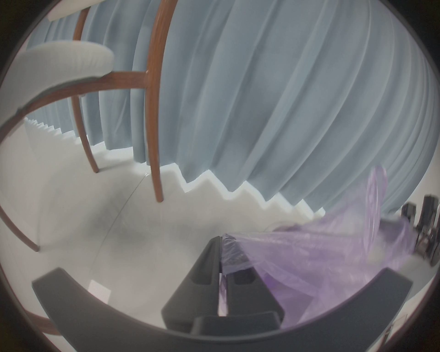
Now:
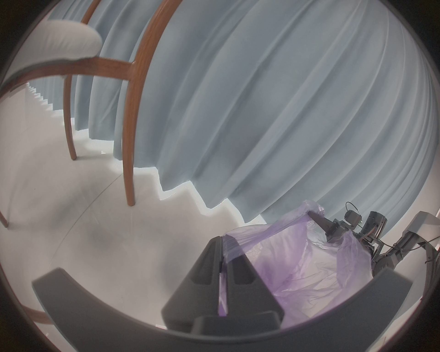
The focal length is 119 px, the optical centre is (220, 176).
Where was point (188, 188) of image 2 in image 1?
[209, 176]
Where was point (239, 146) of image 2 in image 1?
[250, 129]
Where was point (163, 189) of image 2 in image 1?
[187, 181]
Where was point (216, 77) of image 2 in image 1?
[218, 70]
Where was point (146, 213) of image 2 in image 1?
[175, 206]
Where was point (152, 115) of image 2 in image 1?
[164, 116]
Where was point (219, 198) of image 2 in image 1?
[238, 181]
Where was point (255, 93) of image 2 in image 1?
[256, 78]
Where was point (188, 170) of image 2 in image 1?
[206, 160]
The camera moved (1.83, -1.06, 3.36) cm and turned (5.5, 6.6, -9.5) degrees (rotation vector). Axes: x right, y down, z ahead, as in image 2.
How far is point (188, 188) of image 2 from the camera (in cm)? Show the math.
In image 1: (209, 176)
Lens distortion: small
Without the rotation = (209, 176) rotated by (-5.5, -6.6, 9.5) degrees = (194, 185)
Shift in x = 194 - 188 = 6 px, too small to triangulate
Depth ≈ 54.4 cm
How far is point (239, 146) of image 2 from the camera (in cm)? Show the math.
In image 1: (250, 129)
Lens distortion: small
Without the rotation = (250, 129) rotated by (-5.5, -6.6, 9.5) degrees = (241, 147)
Shift in x = 241 - 239 = 2 px, too small to triangulate
Depth ≈ 34.8 cm
